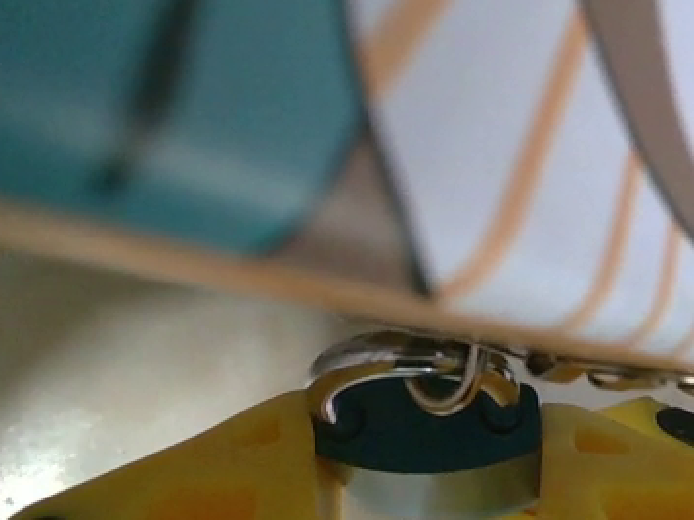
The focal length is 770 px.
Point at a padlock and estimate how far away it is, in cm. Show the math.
Location: (425, 421)
Edges: (313, 427), (540, 427)
Size in pixels = 540 - 313 = 227 px
True size ≈ 2.5 cm
Distance = focal length * true size / size in pixels = 770 * 2.5 / 227 = 8.5 cm
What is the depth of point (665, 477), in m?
0.072
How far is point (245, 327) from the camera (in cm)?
12.2
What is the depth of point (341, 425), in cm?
8.4
